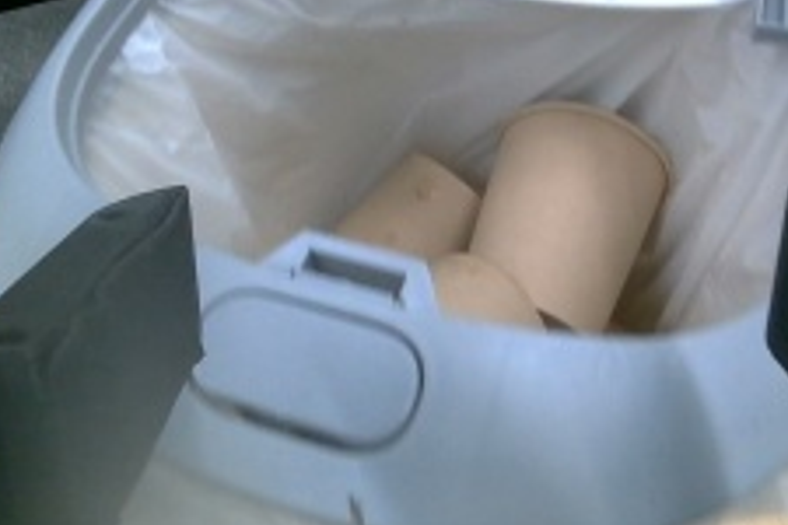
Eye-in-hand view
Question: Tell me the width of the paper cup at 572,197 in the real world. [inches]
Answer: 2.4 inches

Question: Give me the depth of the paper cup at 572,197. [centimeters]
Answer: 27.7 centimeters

